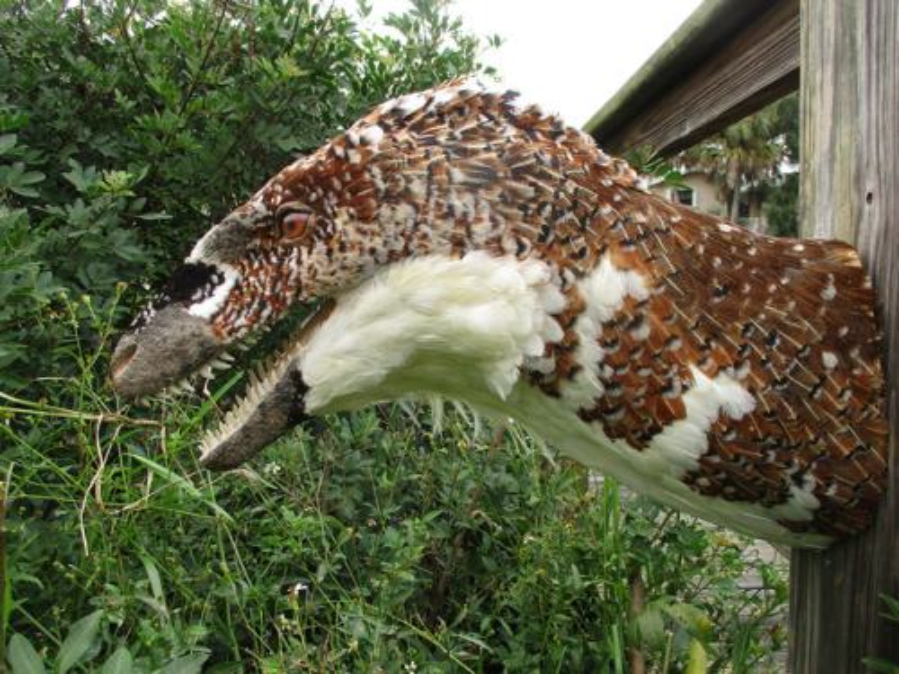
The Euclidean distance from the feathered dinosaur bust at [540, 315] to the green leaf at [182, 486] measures 51.8 centimetres.
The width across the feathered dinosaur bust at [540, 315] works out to 19.8 centimetres.
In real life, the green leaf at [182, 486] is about 11.7 centimetres long.
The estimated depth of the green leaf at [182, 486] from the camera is 101.7 centimetres.
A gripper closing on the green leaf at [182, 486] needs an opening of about 1.0 centimetres.
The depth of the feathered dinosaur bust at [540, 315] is 65.8 centimetres.
